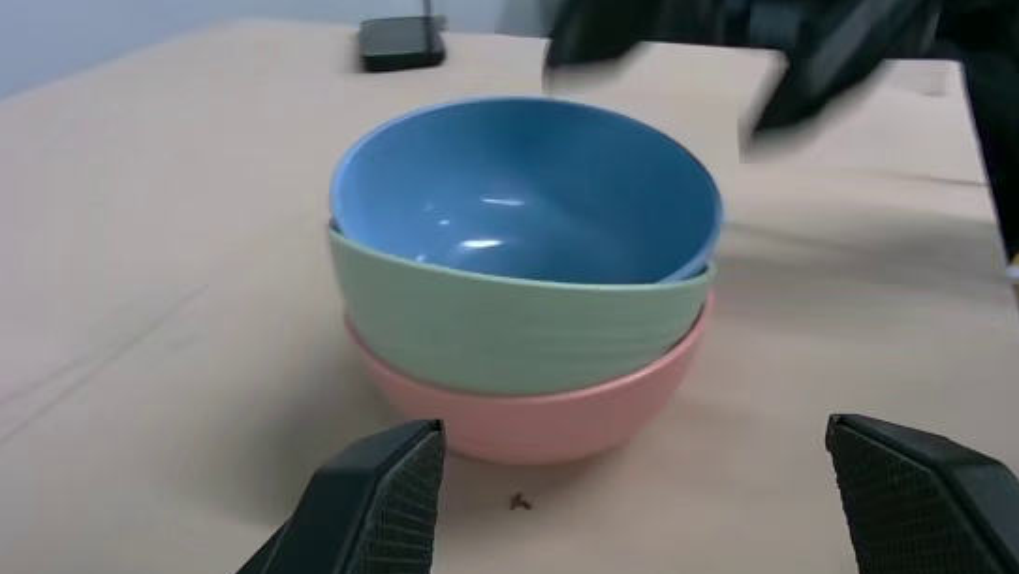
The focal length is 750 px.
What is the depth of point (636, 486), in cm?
26.5
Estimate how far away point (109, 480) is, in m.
0.277
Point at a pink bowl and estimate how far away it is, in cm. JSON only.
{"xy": [531, 416], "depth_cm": 22.6}
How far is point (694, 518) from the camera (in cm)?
25.2
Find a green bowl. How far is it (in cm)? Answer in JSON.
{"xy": [516, 324], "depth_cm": 20.7}
